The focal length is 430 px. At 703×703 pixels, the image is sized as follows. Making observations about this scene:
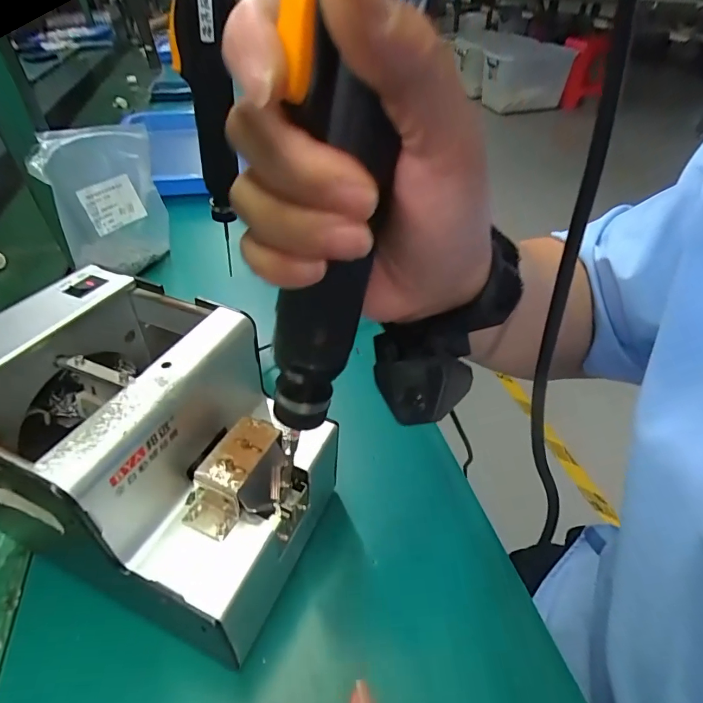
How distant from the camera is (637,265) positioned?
240mm

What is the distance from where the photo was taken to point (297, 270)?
5.54 inches

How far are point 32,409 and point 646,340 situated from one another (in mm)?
345

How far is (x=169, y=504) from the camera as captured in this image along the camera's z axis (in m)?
0.234

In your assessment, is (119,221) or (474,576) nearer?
(474,576)

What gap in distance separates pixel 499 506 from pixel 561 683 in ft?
1.597

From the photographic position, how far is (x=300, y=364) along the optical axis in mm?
167

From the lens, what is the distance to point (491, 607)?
0.927 ft

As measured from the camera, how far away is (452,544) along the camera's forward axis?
1.003ft

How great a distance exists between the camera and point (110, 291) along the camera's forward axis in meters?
0.259

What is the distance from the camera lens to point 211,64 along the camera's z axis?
0.354 meters

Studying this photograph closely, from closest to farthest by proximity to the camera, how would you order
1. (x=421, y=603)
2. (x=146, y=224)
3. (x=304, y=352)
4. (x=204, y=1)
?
(x=304, y=352) → (x=421, y=603) → (x=204, y=1) → (x=146, y=224)

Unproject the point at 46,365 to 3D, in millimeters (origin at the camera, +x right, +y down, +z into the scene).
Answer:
(-166, 8, 235)

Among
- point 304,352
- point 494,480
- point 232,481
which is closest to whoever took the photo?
point 304,352

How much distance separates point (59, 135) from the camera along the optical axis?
0.461 m

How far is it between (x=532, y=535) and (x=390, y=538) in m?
0.492

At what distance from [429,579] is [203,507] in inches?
6.61

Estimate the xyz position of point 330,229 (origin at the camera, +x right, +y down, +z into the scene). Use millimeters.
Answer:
(-6, -37, 130)

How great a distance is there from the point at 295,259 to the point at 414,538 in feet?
0.809

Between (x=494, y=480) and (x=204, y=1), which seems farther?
(x=494, y=480)

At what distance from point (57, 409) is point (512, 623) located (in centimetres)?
31.1

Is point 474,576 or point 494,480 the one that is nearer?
point 474,576

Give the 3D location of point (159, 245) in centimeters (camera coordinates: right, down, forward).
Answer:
(-25.3, -13.9, 57.1)
